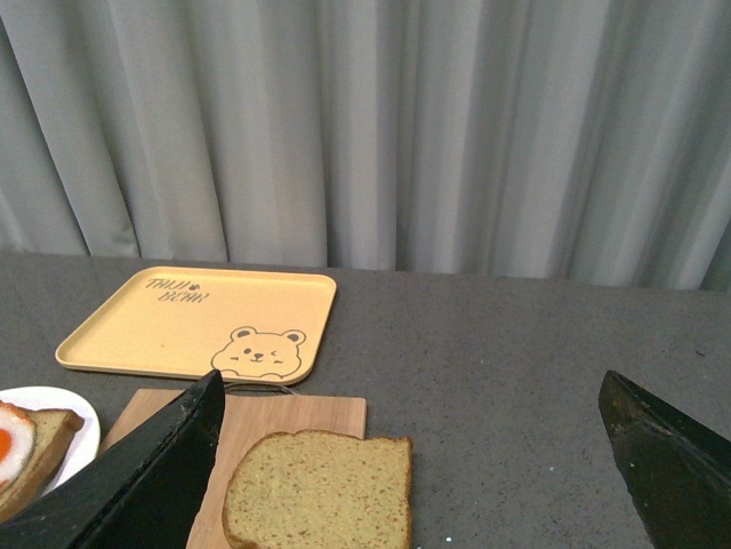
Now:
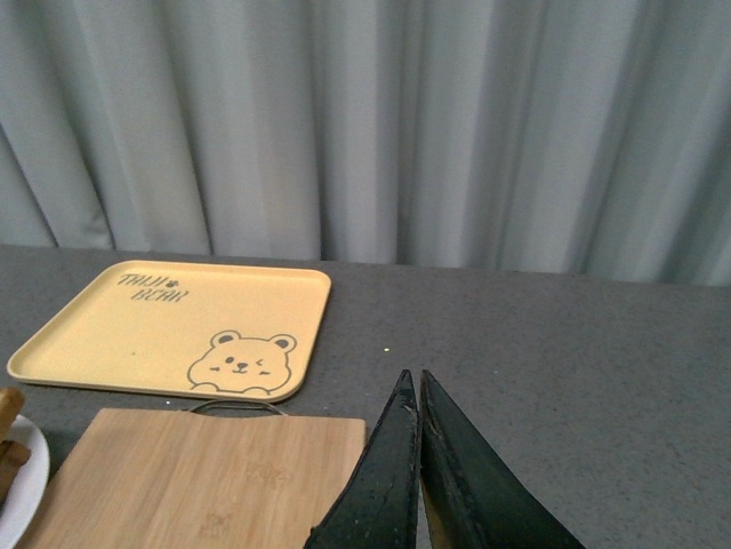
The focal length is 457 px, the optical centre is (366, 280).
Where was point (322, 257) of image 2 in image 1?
[328, 264]
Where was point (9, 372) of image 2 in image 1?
[57, 359]
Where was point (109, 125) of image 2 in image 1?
[141, 146]
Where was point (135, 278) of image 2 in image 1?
[161, 282]
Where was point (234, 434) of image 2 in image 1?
[254, 409]
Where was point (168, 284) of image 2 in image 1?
[190, 287]
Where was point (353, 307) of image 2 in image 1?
[356, 307]
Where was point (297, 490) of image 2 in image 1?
[308, 452]
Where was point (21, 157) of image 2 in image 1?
[63, 174]
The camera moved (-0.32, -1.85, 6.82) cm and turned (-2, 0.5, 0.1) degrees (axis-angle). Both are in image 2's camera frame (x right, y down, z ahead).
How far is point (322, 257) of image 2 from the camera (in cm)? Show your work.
Same point in image 1: (328, 264)
Lens distortion: small
Corrected for the turn = (328, 264) rotated by (2, -0.5, -0.1) degrees = (324, 248)
Parallax in y = 248 − 257 = -9 px, too small to triangulate
Depth by eye ≈ 68.1 cm
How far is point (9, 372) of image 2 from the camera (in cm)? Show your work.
Same point in image 1: (57, 359)
Lens distortion: small
Corrected for the turn = (57, 359) rotated by (2, -0.5, -0.1) degrees = (53, 344)
Parallax in x = 53 − 9 = 44 px
Pixels from centre = 53 − 366 = -313 px
Depth = (focal length × move right − pixels from centre × move ahead) ÷ parallax = (457 × (-0.32) − (-313) × 6.82) ÷ 44 = (-146.24 − (-2134.66)) ÷ 44 = 1988.42 ÷ 44 = 45.2 cm
